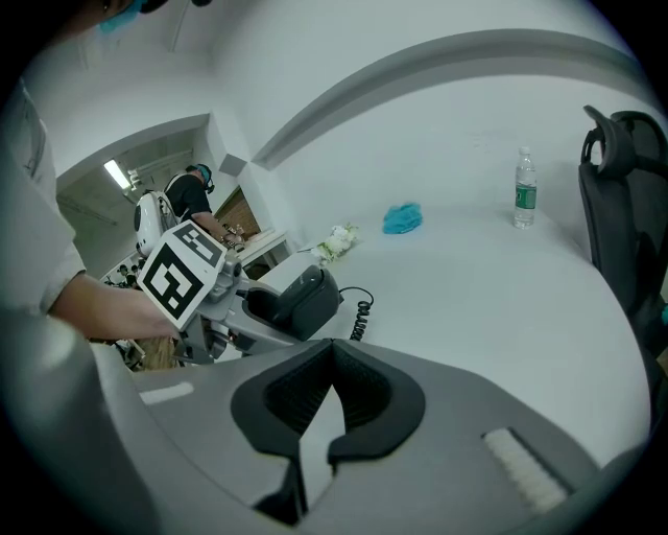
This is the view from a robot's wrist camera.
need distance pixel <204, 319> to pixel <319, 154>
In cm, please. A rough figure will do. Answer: around 115 cm
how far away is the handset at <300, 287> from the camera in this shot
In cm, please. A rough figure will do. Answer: around 17 cm
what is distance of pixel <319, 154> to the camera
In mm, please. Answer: around 939 mm
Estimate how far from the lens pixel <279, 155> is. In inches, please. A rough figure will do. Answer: around 46 in
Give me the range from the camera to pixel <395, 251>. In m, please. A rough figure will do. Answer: around 0.44 m
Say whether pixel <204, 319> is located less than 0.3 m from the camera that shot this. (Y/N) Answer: Y
